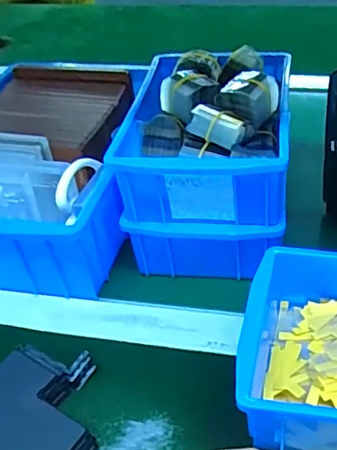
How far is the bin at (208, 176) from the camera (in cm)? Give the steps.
Edge pixels: (104, 156), (288, 156)
Physical size: about 15.8 cm
Apparent size = 288 - 104 = 184 px
Focal length: about 530 px
Distance from the camera = focal length * physical size / apparent size = 530 * 15.8 / 184 = 45.5 cm
